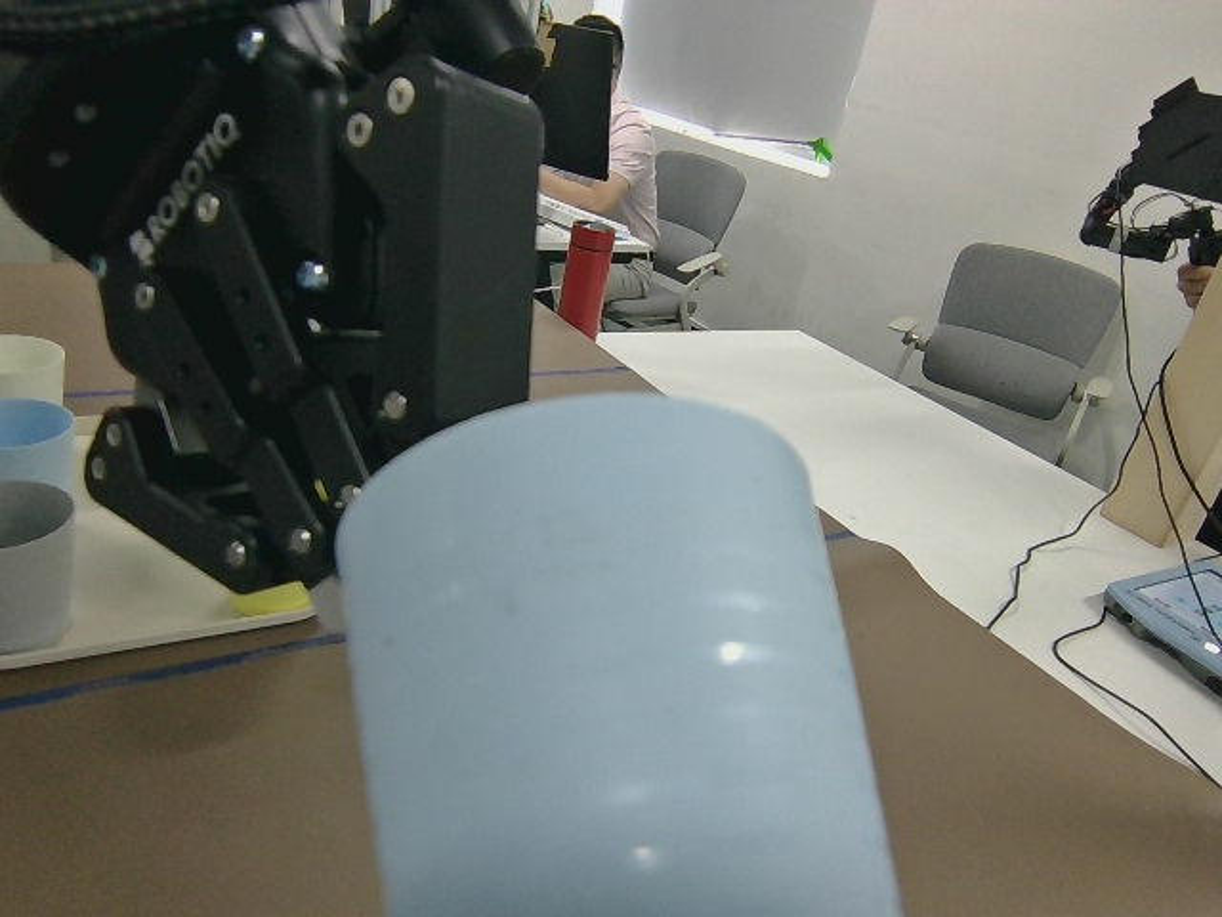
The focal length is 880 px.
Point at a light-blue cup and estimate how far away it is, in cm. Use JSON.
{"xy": [608, 707], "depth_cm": 11.0}
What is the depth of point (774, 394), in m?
1.44
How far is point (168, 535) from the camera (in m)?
0.19
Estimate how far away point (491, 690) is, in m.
0.11
